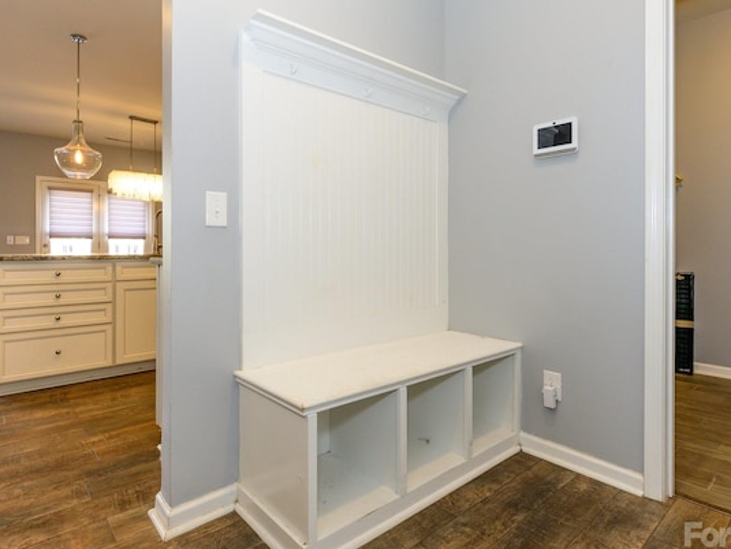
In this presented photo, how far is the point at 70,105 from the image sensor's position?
5293mm

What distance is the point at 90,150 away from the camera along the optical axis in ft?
12.9

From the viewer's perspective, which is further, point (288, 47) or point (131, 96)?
point (131, 96)

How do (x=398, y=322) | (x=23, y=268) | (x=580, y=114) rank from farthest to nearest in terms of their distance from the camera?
(x=23, y=268)
(x=398, y=322)
(x=580, y=114)

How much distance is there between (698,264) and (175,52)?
366 cm

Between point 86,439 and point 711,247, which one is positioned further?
point 711,247

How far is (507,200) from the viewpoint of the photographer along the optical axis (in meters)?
2.09

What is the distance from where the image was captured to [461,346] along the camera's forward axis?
202 cm

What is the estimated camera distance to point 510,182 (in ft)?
6.81

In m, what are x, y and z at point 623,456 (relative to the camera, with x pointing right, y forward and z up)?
(1.05, 1.71, -0.74)

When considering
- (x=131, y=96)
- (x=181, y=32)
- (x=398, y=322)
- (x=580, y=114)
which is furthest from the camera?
(x=131, y=96)

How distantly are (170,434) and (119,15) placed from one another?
3.18 m

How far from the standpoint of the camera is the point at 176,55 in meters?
1.51

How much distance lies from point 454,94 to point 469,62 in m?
0.19

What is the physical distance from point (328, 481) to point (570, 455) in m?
1.06

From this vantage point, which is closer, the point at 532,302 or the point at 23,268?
the point at 532,302

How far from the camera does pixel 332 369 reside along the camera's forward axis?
1.66 meters

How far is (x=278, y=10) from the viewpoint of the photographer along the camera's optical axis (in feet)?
5.78

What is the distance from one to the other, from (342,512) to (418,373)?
53cm

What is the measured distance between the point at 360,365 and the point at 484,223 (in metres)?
1.01

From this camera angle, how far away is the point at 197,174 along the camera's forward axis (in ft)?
5.06

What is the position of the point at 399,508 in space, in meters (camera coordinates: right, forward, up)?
(0.12, 1.54, -0.83)

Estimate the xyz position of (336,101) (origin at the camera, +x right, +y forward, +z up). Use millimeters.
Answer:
(-120, 1892, 746)
